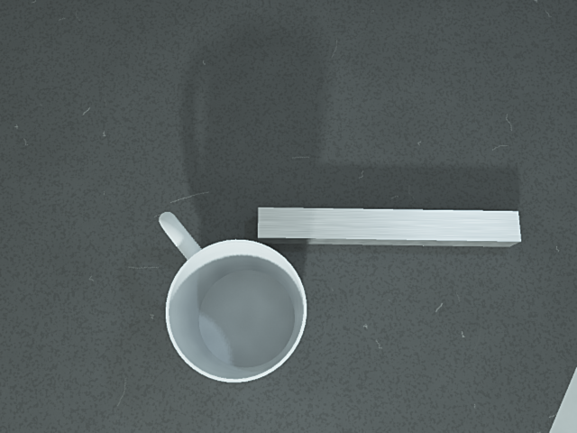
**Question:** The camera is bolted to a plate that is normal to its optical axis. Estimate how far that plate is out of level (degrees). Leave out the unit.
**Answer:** 14

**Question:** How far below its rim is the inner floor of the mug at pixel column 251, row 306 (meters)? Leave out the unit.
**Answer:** 0.081

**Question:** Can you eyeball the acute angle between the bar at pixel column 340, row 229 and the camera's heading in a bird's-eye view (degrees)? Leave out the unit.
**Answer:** 89

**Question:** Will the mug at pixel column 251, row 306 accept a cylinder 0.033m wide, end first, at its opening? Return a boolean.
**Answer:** True

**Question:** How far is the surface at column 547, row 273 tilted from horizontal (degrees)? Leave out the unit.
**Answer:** 0

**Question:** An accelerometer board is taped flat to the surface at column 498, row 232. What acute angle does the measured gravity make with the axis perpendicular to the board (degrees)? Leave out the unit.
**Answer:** 0

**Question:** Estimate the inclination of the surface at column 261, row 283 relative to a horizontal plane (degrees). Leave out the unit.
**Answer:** 0

